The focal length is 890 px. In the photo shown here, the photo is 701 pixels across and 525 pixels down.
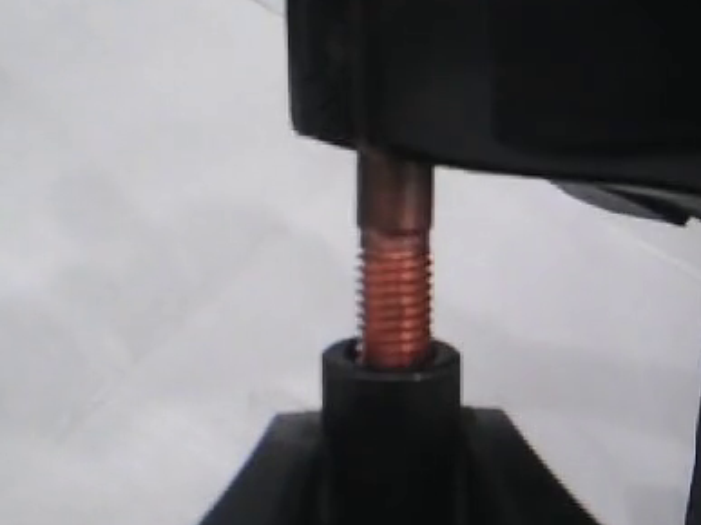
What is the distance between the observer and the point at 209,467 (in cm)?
40.9

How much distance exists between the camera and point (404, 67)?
0.316ft

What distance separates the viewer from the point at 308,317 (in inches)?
19.47

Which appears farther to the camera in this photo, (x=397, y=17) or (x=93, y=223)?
(x=93, y=223)

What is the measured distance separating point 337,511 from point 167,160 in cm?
45.8

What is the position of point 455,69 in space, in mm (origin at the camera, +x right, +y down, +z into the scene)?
(11, -20, 93)

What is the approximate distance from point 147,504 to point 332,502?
302 millimetres

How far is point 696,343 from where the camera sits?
60.4 centimetres

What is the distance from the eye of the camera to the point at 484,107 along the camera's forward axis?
0.304 feet

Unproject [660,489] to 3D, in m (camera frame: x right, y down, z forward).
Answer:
(0.170, 0.125, 0.494)

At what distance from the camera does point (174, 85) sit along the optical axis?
59.4cm

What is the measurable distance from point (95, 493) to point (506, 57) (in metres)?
0.337

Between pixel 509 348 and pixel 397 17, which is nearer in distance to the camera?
pixel 397 17

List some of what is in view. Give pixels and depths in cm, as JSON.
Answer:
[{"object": "copper bolt", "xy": [393, 257], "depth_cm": 10.4}, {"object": "black sleeve", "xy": [390, 457], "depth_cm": 10.2}]

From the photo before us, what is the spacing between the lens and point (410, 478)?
0.336 ft

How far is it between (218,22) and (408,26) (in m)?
0.602

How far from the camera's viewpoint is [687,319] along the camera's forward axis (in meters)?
0.621

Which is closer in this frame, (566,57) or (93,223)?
(566,57)
